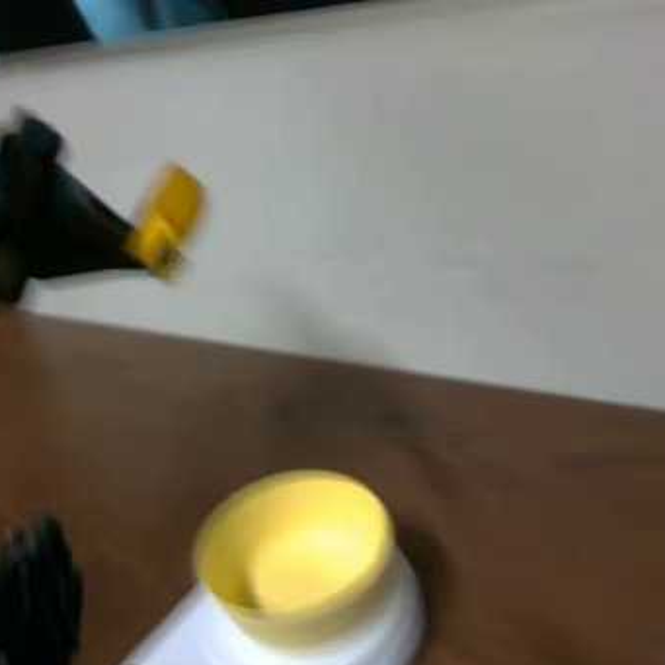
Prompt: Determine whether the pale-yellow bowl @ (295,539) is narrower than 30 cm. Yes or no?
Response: yes

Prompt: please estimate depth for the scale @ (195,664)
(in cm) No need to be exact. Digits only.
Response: 40

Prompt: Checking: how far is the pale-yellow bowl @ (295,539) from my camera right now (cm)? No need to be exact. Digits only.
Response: 44

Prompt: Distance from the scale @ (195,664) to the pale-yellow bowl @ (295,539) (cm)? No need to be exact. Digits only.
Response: 10

